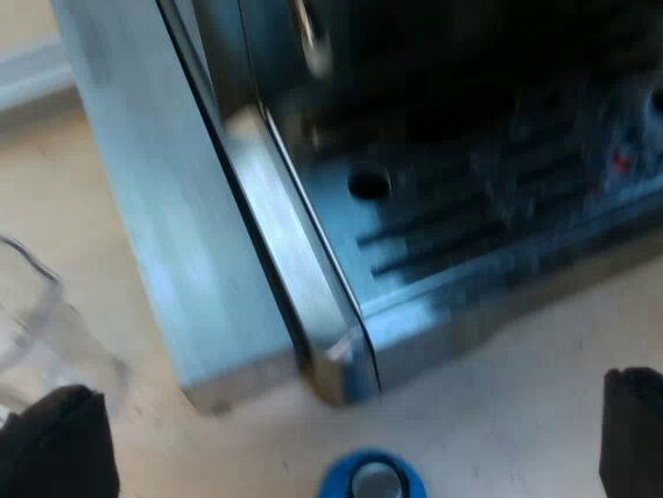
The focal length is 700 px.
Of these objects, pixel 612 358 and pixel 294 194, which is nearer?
pixel 294 194

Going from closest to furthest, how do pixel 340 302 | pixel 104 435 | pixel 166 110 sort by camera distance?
pixel 104 435 < pixel 340 302 < pixel 166 110

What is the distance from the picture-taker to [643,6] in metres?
0.358

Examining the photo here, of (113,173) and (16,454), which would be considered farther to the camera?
(113,173)

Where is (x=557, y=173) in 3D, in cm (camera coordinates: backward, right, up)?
(-32.2, 10.3, 3.4)

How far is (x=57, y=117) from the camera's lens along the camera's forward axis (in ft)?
1.304

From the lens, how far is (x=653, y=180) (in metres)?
0.322

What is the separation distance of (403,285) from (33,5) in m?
0.294

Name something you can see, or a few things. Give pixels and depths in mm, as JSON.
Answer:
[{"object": "small blue flared tamper", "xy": [372, 496], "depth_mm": 305}, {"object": "steel espresso machine", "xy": [308, 268], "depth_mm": 307}]

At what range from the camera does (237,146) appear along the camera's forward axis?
332 mm

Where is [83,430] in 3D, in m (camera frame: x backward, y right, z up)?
(-0.105, -0.037, -0.027)

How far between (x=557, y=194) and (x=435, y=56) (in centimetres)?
9.0

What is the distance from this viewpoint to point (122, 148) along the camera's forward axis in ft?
1.096

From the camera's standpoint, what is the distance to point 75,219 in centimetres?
38.0

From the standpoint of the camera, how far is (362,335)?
0.962ft

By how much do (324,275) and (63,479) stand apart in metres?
0.210

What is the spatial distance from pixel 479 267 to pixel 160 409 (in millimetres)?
165

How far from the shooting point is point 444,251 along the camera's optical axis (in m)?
0.307
